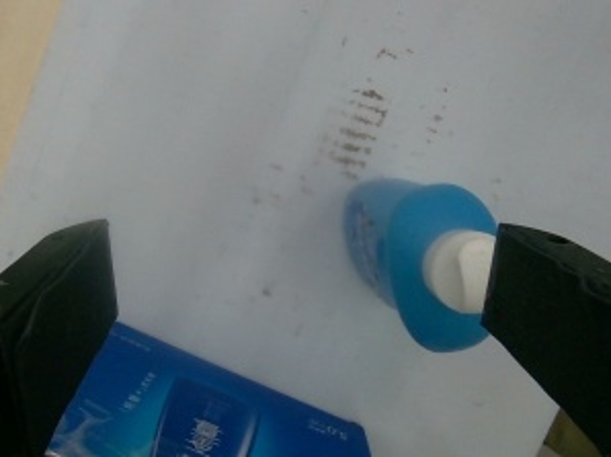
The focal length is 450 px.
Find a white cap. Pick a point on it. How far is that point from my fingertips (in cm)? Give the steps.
Where the fingertips would meet: at (292, 241), depth ≈ 11.4 cm
White cap: at (458, 261), depth ≈ 16.7 cm
Forward = object depth − fingertip depth = 16.7 − 11.4 = 5.3 cm
Right of the fingertips ≈ 6.7 cm
Down from the fingertips ≈ 1.1 cm
Total distance = √(forward² + right² + down²) = √(5.3² + 6.7² + 1.1²) = 8.6 cm
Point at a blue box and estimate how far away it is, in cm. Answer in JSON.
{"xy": [163, 404], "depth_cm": 28.7}
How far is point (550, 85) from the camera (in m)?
0.344
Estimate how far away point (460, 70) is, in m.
0.347
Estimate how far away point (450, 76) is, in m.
0.348
